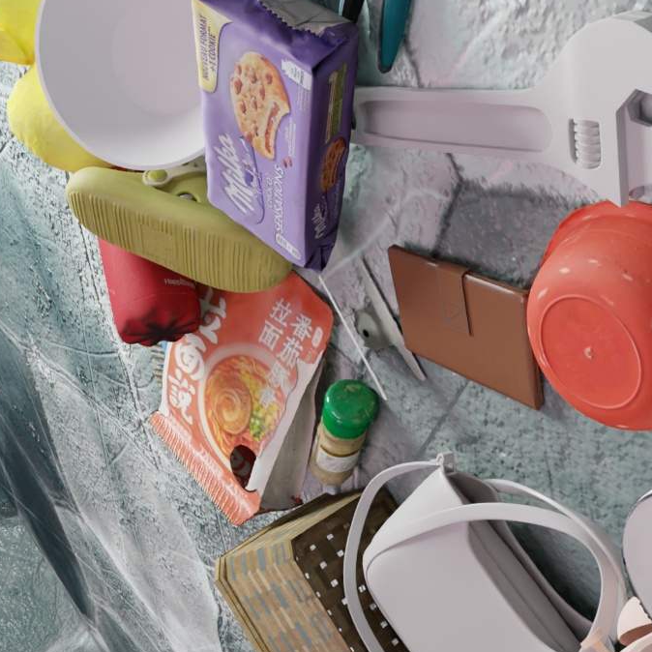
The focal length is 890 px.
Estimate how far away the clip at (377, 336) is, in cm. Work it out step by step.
Opposite edges: (355, 257), (422, 381)
True span ≈ 10.4 cm
Span in the image = √((422 - 355)² + (381 - 257)²) = 141 px
Distance from the camera = focal length × true span / span in the image = 890 × 10.4 / 141 = 65.6 cm
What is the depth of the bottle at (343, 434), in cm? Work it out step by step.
Opposite edges: (359, 380), (322, 484)
True span ≈ 9.1 cm
Span in the image = √((359 - 322)² + (484 - 380)²) = 110 px
Distance from the camera = focal length × true span / span in the image = 890 × 9.1 / 110 = 73.6 cm
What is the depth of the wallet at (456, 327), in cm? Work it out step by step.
Opposite edges: (390, 247), (539, 409)
True span ≈ 14.1 cm
Span in the image = √((539 - 390)² + (409 - 247)²) = 220 px
Distance from the camera = focal length × true span / span in the image = 890 × 14.1 / 220 = 57.0 cm
